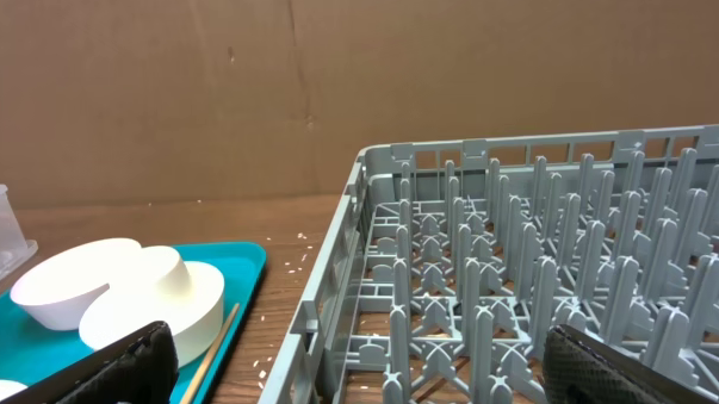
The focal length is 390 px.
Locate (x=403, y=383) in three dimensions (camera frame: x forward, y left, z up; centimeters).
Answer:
(25.6, -2.9, -12.1)

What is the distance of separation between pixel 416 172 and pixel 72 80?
1.840ft

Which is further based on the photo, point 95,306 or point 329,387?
point 95,306

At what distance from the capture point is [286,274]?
1.484 feet

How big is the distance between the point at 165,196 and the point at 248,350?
1.427 ft

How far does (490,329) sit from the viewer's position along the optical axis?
23.7 cm

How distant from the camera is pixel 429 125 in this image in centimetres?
58.3

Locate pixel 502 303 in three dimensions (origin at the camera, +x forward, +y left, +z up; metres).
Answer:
(0.330, -0.122, -0.086)

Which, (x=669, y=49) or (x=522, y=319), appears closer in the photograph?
(x=522, y=319)

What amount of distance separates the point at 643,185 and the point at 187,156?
652 mm

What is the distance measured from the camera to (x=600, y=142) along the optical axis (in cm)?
45.0

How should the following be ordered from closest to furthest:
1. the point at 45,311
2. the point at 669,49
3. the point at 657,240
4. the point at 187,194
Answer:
the point at 657,240 → the point at 45,311 → the point at 669,49 → the point at 187,194

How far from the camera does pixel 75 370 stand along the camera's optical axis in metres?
0.067

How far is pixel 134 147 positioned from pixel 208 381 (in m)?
0.487

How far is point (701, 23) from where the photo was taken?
0.495 m

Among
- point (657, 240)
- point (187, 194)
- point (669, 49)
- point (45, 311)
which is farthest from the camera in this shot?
point (187, 194)

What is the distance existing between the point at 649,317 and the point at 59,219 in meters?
0.837

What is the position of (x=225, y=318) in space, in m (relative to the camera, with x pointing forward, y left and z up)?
(0.387, 0.134, -0.118)

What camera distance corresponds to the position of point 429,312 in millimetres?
331

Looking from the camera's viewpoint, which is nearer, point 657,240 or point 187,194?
point 657,240

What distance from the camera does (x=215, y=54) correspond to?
1.856ft

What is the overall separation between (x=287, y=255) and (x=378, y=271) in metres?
0.141

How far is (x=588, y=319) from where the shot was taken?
0.323m
